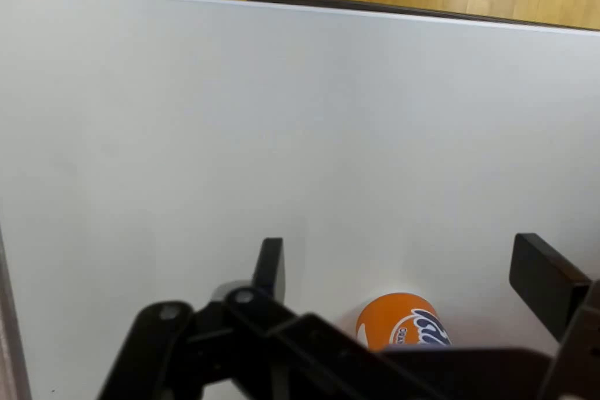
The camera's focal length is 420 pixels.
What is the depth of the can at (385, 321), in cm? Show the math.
Physical size ≈ 5.4 cm
Edges: (355, 324), (438, 317)
Size in the image = sqrt((438 - 355)^2 + (324 - 317)^2) = 83 px
Distance = focal length * physical size / size in the image = 420 * 5.4 / 83 = 27.3 cm
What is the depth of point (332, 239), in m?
0.277
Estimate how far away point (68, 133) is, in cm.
24.7
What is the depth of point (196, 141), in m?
0.252
